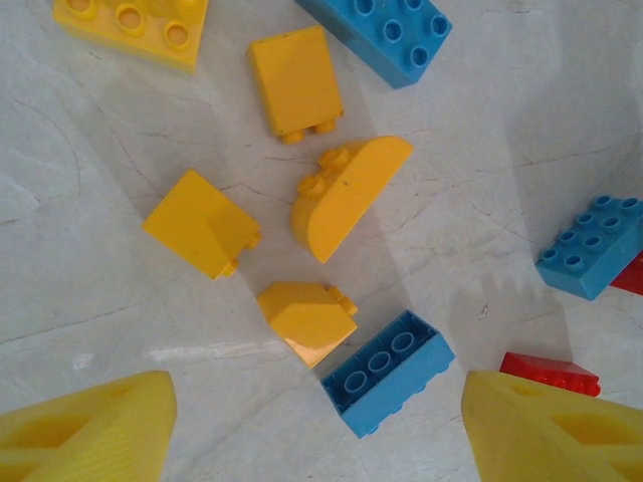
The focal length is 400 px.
[request] Do we move right or left to line up with the upturned blue brick?
(A) left
(B) right
[reply] (B)
[request] how far ahead of the gripper tips is the upturned blue brick along its axis
Roughly is fine.
[reply] 3 in.
